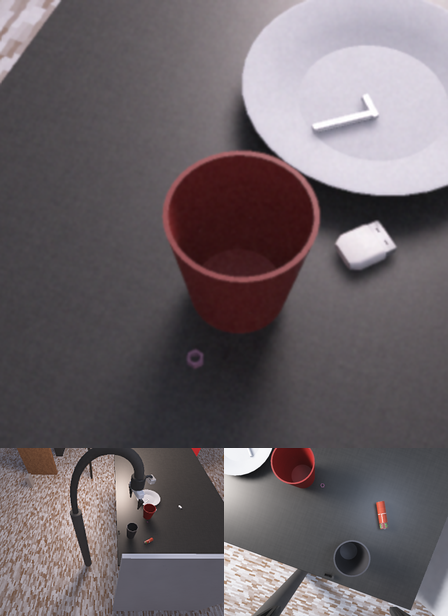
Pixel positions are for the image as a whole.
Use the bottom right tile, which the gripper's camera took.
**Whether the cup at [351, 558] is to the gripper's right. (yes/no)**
yes

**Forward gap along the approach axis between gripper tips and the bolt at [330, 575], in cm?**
28.2

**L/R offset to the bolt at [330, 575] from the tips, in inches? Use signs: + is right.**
-0.6

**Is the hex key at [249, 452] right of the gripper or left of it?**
left

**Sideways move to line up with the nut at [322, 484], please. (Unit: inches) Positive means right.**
-1.4

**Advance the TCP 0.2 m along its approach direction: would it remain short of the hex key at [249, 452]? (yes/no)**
yes

